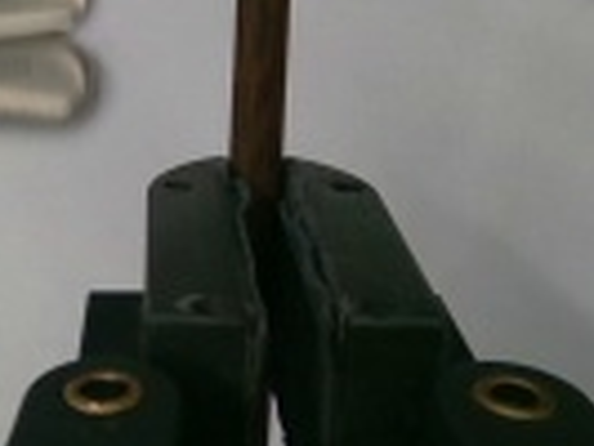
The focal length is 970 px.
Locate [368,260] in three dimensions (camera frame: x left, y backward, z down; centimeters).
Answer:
(-0.5, -7.9, 0.3)

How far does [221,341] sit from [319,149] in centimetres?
10.3

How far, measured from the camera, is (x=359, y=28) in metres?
0.18

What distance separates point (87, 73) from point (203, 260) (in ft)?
0.35

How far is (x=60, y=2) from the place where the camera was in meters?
0.18

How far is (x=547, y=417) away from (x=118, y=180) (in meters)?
0.12

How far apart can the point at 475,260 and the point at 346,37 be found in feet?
0.15

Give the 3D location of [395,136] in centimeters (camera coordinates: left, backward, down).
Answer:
(-1.6, -17.1, -1.5)

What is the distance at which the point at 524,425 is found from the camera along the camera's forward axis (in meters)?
0.07

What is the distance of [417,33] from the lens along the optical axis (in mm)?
177

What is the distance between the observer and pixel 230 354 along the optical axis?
0.07 meters

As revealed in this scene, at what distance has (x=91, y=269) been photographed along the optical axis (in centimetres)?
16.7

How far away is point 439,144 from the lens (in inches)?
6.69

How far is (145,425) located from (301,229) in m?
0.03

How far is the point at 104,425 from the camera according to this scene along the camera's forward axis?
0.207 feet

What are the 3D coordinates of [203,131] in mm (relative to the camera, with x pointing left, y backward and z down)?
(17, -174, -17)

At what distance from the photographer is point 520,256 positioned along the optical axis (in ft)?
0.53

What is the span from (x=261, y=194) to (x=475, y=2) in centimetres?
10.3
